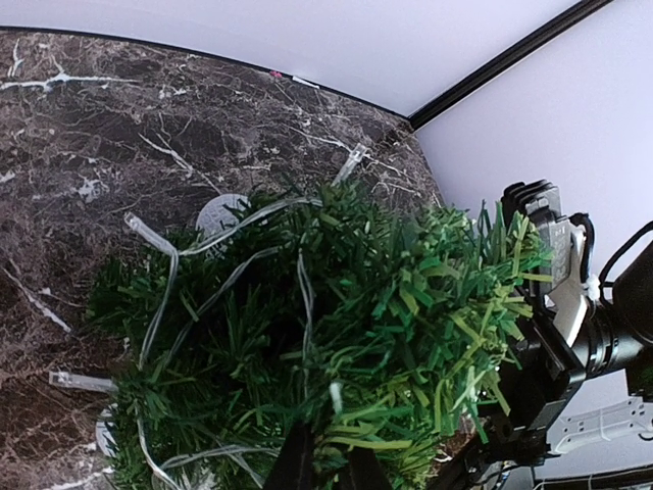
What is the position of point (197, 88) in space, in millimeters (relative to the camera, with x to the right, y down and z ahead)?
(-168, -219, 434)

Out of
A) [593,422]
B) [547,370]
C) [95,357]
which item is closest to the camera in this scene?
[547,370]

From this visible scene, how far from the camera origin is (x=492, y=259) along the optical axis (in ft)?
0.322

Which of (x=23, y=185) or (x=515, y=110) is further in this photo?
(x=515, y=110)

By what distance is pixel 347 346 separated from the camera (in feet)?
0.281

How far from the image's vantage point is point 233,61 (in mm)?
510

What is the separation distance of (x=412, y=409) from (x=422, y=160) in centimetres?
77.2

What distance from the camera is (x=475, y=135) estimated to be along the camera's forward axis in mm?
770

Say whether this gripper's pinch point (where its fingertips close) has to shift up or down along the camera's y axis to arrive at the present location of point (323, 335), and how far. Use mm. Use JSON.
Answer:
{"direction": "up", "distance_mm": 30}

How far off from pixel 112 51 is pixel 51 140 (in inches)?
6.69

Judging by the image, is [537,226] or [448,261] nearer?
[448,261]

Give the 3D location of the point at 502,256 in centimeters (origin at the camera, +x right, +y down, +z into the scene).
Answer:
(5.7, 0.3, 9.8)

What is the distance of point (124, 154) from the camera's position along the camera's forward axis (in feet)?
1.101

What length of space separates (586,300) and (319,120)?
0.517 m

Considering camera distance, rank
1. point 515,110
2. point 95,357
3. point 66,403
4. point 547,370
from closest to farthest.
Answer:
point 547,370, point 66,403, point 95,357, point 515,110

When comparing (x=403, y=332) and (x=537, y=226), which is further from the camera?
(x=537, y=226)

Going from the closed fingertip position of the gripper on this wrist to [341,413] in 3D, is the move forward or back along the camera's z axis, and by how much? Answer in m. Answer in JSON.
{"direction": "back", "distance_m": 0.017}

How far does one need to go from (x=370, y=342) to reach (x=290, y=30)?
57.1cm

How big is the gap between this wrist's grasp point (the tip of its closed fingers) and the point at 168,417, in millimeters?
57

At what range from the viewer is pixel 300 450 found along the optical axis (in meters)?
0.073

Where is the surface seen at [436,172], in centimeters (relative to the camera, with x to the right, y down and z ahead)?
(30.8, -19.3, 86.3)

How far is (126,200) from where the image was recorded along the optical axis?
321 mm

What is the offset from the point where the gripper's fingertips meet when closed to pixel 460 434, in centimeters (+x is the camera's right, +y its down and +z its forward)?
(24.4, 27.0, 41.8)

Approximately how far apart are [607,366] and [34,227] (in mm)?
478

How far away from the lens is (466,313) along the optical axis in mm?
82

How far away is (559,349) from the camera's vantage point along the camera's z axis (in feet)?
0.504

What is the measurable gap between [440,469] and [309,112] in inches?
24.61
